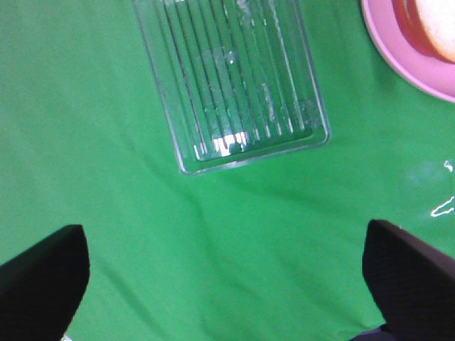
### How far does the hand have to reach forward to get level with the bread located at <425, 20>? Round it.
21 cm

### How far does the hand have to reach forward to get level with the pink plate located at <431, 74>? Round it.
21 cm

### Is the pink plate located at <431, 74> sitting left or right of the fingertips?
right

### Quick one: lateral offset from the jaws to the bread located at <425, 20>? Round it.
right: 17 cm

